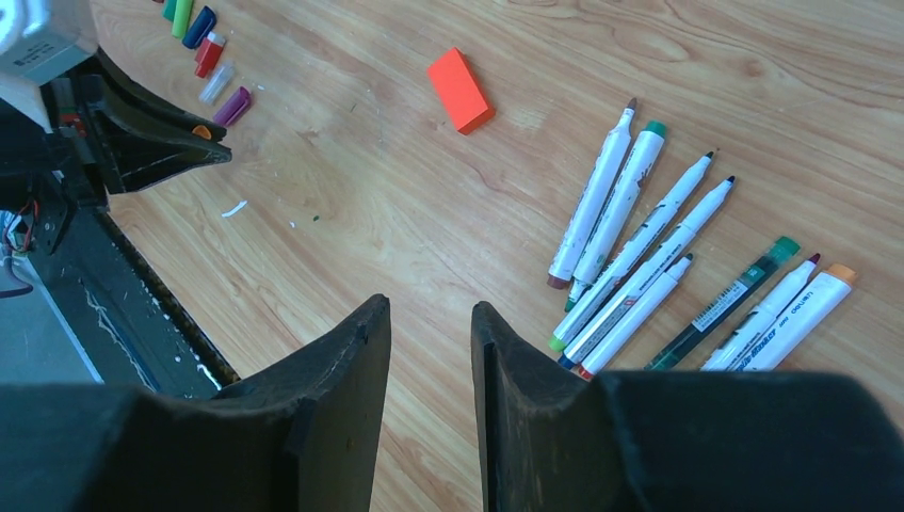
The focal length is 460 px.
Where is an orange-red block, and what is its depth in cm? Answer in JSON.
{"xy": [450, 74], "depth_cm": 29.0}
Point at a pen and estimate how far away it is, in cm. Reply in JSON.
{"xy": [786, 248], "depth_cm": 21.3}
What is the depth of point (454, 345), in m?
0.295
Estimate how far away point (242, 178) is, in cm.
39.4
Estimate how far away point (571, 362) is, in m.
0.252
